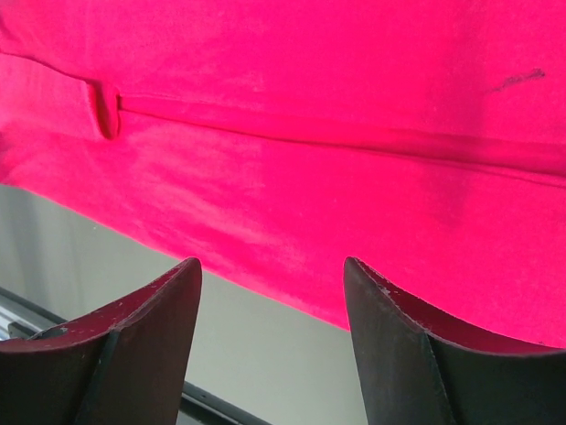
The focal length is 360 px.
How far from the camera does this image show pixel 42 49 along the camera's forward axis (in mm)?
347

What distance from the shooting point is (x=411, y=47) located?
0.189 metres

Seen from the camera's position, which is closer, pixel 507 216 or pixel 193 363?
pixel 507 216

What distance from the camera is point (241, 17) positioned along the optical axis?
0.775 feet

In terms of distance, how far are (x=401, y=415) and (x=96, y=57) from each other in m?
0.353

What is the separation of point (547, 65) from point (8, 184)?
546mm

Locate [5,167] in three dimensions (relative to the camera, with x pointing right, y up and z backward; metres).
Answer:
(-0.341, 0.056, -0.433)

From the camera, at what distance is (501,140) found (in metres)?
0.176

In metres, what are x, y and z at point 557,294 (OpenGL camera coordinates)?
(0.137, -0.041, -0.178)

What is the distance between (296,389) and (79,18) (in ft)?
1.214

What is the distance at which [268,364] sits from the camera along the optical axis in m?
0.295

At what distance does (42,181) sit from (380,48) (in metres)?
0.398

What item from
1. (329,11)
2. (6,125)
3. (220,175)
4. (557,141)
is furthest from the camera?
(6,125)

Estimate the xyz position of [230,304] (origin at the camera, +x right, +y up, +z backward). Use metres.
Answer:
(-0.044, -0.078, -0.303)

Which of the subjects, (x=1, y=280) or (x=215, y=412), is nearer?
(x=215, y=412)

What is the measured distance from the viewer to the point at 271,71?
0.234 metres

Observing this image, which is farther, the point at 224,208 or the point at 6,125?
the point at 6,125

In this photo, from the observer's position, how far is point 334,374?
0.263 m

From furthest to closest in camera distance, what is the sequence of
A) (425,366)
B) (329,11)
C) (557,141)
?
(329,11) > (557,141) > (425,366)

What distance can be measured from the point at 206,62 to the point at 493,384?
0.856ft

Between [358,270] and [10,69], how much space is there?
0.435m

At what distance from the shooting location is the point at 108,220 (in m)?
0.363

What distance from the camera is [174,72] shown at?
27.6 cm
